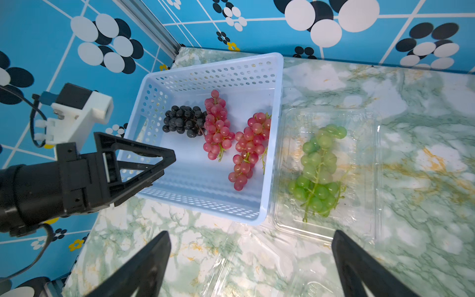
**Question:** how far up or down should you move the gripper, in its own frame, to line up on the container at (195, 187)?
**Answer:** Shift 14.5 centimetres down.

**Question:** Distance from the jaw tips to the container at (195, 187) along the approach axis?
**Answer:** It's 21.6 centimetres.

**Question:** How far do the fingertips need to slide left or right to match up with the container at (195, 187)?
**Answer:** About 11.1 centimetres left, I think.

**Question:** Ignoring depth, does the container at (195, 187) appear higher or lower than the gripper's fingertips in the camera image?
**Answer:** In the camera image, the container at (195, 187) appears higher than the gripper's fingertips.

